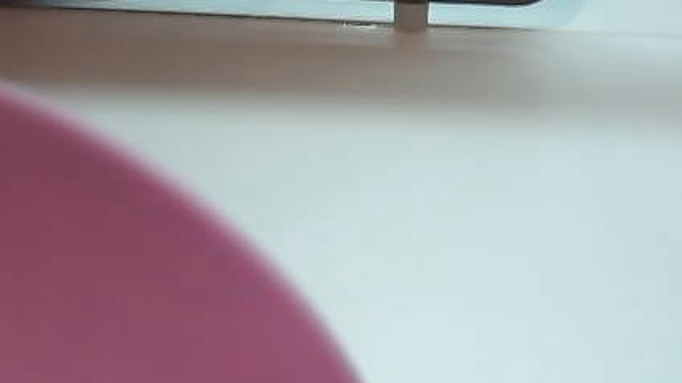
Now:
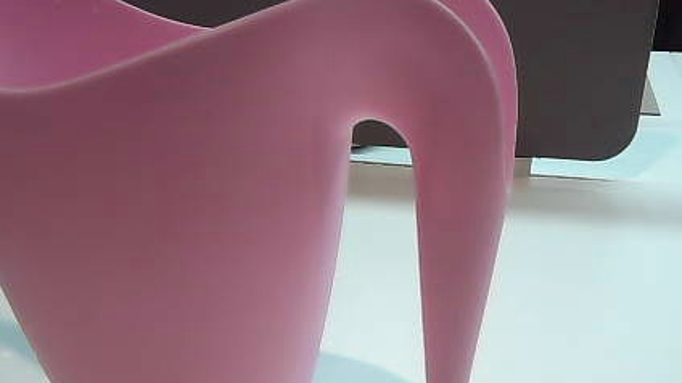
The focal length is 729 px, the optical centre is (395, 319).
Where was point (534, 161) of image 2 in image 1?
[432, 7]
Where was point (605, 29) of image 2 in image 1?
out of view
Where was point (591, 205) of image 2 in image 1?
[515, 84]
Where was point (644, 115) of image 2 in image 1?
out of view
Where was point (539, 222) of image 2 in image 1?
[446, 128]
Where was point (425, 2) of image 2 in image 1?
out of view
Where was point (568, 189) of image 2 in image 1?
[482, 53]
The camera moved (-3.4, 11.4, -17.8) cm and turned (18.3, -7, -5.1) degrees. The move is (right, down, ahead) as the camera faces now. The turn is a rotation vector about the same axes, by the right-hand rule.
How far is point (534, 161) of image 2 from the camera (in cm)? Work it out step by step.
In image 1: (432, 7)
Lens distortion: small
With the camera's turn undone = (432, 7) rotated by (-18.3, 7, 5.1) degrees = (533, 262)
Parallax in y = 262 - 161 = 101 px
Pixels from centre = 262 - 319 = -57 px
Depth = (focal length × move down - pixels from centre × move ahead) / parallax = (729 × 11.4 - (-57) × (-17.8)) / 101 = (8310.6 - 1014.6) / 101 = 7296 / 101 = 72.2 cm
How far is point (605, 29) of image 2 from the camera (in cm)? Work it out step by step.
In image 1: out of view, so can't triangulate
Depth ≈ 62.9 cm
